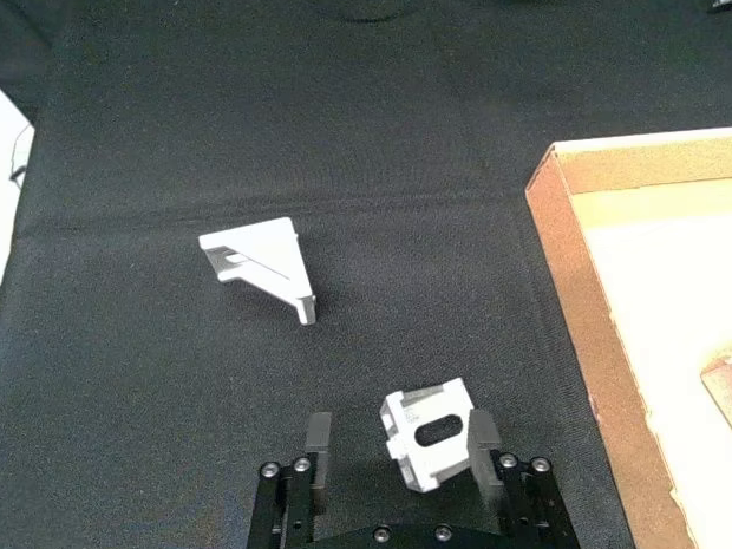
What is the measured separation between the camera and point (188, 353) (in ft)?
0.69

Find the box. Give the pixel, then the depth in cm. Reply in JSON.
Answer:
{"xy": [575, 286], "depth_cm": 21.4}

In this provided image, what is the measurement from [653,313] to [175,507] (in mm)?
237

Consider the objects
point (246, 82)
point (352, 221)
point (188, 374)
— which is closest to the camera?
point (188, 374)

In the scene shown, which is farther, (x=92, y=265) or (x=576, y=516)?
(x=92, y=265)

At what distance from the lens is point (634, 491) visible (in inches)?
7.30

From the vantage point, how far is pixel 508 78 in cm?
28.9

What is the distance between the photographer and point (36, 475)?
18.9cm

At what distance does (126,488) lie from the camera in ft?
0.62

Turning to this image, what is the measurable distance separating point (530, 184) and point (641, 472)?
14.3 cm

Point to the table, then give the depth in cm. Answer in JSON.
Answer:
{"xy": [167, 380], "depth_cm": 20.6}

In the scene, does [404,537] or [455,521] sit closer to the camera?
[404,537]

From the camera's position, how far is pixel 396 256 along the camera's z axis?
0.24m

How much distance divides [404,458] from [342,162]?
15.6 cm

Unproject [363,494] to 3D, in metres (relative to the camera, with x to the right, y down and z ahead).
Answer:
(-0.001, 0.091, 0.192)

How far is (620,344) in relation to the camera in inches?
7.28

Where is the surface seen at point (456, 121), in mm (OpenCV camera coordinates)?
(53, -90, 273)

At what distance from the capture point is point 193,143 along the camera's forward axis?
258 mm

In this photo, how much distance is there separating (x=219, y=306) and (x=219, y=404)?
46 millimetres
